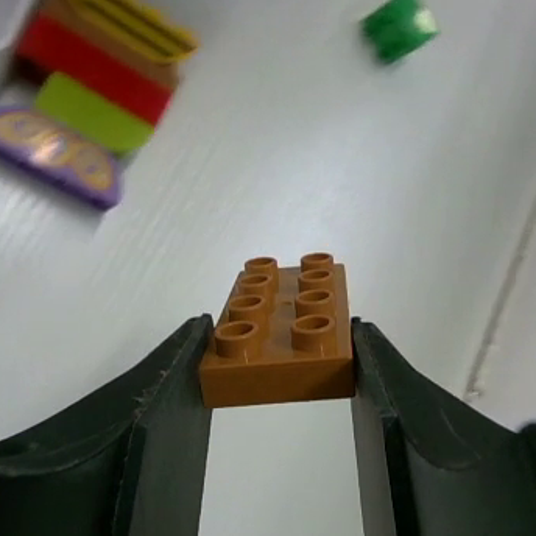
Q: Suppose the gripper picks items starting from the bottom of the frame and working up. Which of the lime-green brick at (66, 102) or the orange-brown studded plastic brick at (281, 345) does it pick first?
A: the orange-brown studded plastic brick
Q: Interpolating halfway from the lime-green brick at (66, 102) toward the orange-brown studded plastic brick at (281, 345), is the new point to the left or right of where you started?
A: right
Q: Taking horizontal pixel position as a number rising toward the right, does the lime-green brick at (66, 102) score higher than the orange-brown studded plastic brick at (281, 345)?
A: no
